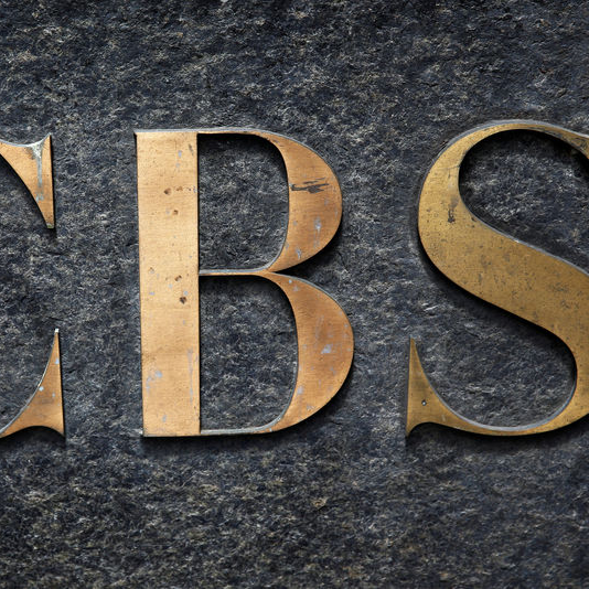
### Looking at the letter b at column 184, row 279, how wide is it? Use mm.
126 mm

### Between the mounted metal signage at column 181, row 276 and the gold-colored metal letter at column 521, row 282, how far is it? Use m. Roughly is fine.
Roughly 0.22 m.

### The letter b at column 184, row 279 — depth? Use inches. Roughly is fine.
About 23 in.

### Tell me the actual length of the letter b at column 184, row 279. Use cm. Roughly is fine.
Estimated 19 cm.

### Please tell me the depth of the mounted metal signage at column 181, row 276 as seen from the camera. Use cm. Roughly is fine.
Estimated at 57 cm.

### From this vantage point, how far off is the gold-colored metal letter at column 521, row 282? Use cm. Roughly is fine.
The gold-colored metal letter at column 521, row 282 sits about 57 cm away.

